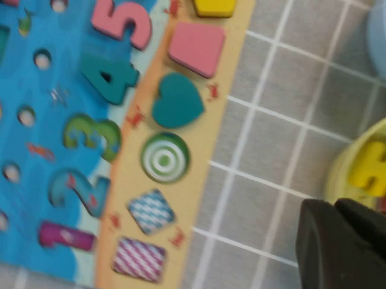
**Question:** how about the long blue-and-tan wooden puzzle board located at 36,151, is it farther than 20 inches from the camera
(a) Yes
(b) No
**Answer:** b

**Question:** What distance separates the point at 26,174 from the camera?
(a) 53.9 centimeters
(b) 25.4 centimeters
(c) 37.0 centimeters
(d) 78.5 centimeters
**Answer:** b

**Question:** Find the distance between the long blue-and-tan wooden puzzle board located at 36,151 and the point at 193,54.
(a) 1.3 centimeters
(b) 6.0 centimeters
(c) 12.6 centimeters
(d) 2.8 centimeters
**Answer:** c

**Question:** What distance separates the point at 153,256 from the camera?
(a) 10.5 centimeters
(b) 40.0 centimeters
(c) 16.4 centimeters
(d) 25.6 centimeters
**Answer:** d

